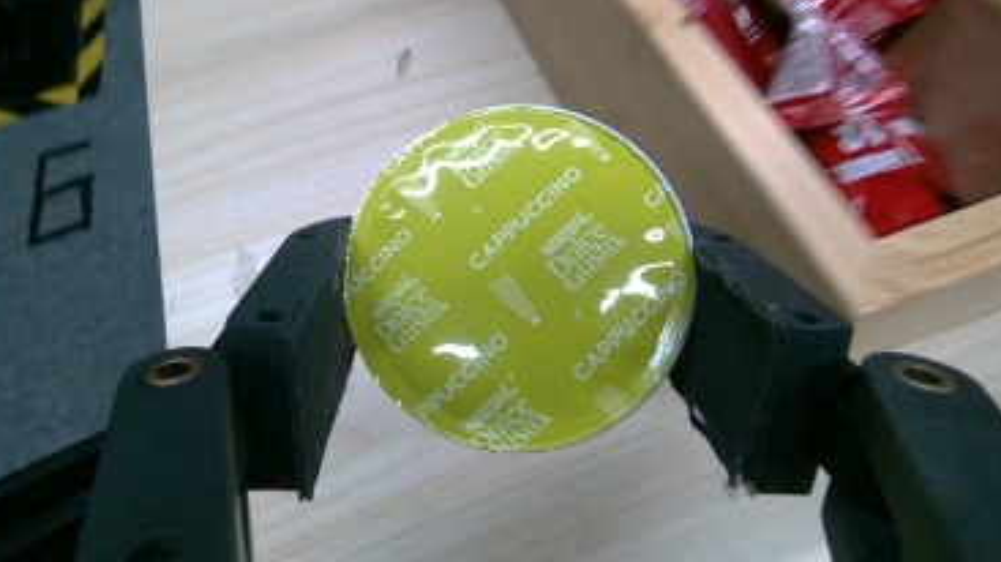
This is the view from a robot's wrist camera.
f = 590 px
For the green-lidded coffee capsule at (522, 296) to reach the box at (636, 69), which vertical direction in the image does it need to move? up
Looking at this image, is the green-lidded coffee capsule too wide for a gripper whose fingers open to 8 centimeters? nope
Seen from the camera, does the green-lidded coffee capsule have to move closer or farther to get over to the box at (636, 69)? farther
